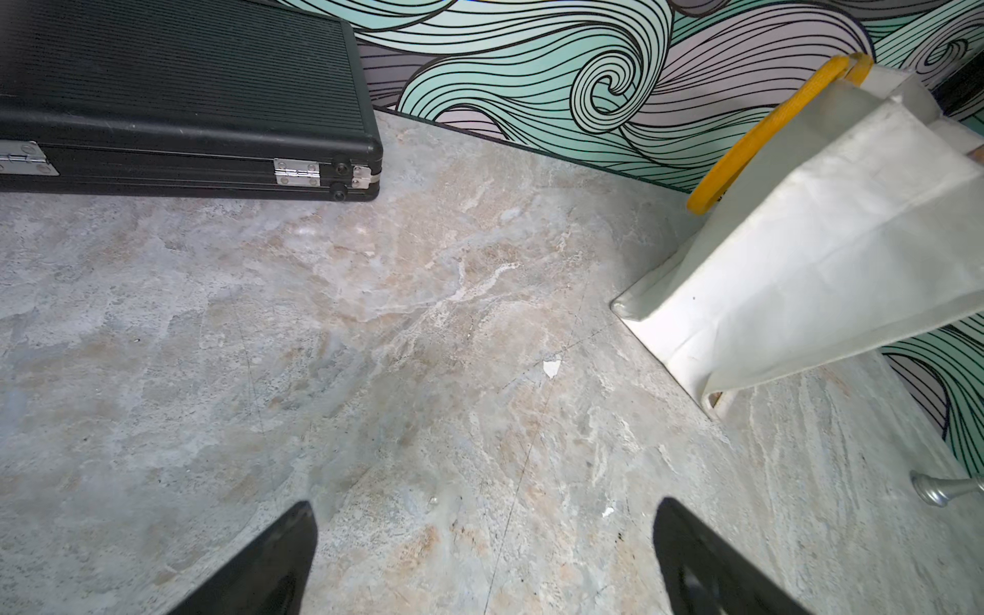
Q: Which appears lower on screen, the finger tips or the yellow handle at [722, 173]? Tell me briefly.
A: The finger tips are lower in the photo.
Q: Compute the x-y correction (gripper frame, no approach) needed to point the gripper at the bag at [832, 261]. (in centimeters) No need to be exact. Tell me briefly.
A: Go 26 cm right and 1 cm up.
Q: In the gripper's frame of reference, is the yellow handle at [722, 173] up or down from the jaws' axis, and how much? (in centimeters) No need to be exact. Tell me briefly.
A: It's 5 cm up in the gripper's frame.
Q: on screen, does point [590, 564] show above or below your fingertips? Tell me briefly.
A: Point [590, 564] appears below the fingertips in the picture.
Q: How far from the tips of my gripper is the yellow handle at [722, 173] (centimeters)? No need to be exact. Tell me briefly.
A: 34 cm away.
